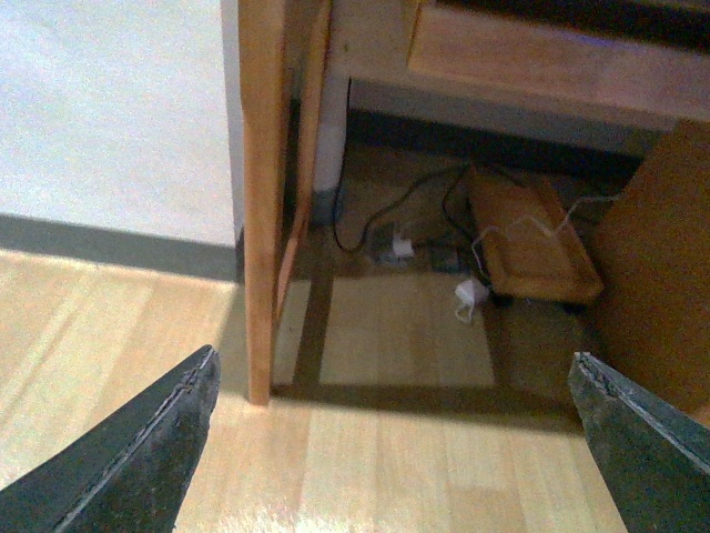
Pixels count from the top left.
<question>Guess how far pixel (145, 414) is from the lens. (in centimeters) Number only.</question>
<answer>7.5</answer>
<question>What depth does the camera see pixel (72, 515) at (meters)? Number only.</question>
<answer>0.057</answer>
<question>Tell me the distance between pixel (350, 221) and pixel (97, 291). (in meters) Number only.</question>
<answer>0.613</answer>
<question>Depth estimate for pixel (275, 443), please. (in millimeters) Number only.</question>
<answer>736</answer>
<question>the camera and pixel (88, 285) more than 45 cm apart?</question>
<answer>Yes.</answer>
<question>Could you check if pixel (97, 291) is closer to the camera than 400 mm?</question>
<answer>No.</answer>
